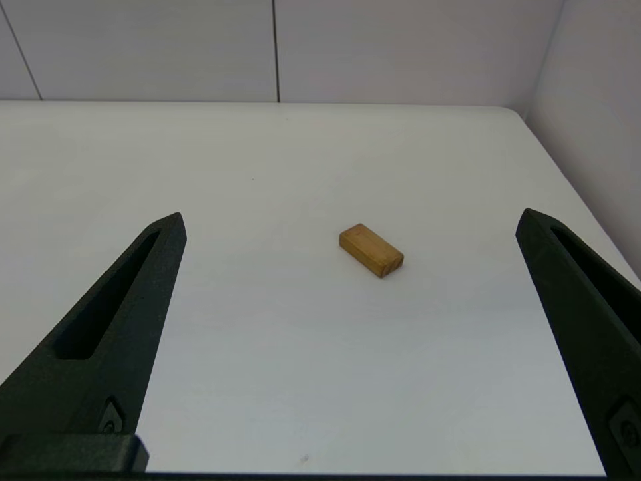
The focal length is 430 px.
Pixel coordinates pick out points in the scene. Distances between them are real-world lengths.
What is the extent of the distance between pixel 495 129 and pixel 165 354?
541 mm

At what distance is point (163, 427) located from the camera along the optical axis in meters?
0.277

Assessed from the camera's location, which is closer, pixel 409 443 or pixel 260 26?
pixel 409 443

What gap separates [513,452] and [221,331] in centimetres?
21.9

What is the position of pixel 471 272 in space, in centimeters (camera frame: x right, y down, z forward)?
(13.7, 2.9, 39.5)

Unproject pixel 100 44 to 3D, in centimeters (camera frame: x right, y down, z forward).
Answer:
(-31.9, -28.4, 61.4)

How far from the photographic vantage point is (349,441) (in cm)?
27.2

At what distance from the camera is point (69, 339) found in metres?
0.079

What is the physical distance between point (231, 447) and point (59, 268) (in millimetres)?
247

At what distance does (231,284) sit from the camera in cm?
38.0

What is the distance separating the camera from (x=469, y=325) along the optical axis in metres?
0.347

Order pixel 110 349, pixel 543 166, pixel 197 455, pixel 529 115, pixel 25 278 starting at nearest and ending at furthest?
pixel 110 349 < pixel 197 455 < pixel 25 278 < pixel 543 166 < pixel 529 115

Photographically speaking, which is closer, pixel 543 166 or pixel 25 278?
pixel 25 278

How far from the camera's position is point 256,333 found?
0.338 m

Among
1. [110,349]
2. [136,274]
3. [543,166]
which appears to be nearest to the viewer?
[110,349]

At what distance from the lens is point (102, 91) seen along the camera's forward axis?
0.657 metres

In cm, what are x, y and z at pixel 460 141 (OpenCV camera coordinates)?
(19.2, -13.7, 59.9)

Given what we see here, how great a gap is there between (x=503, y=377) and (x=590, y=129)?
35.4 centimetres

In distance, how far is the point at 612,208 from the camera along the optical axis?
1.530 ft

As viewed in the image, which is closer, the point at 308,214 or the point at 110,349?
the point at 110,349

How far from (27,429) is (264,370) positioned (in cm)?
25.9

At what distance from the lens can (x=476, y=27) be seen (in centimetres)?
59.5
